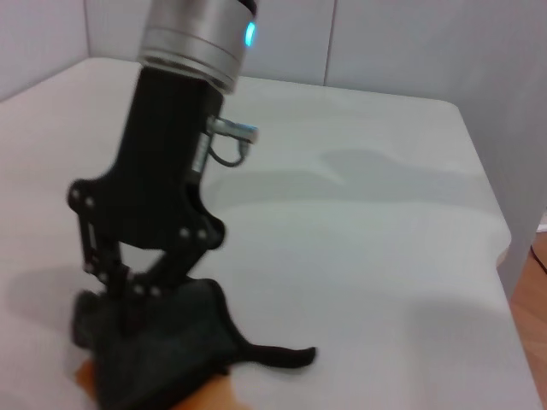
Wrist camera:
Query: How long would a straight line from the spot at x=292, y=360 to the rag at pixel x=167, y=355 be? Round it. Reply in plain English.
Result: I get 8cm.
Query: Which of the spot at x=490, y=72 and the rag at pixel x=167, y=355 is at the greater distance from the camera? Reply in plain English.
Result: The spot at x=490, y=72 sits farther back.
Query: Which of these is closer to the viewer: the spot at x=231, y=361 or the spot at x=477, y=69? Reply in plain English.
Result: The spot at x=231, y=361 is nearer.
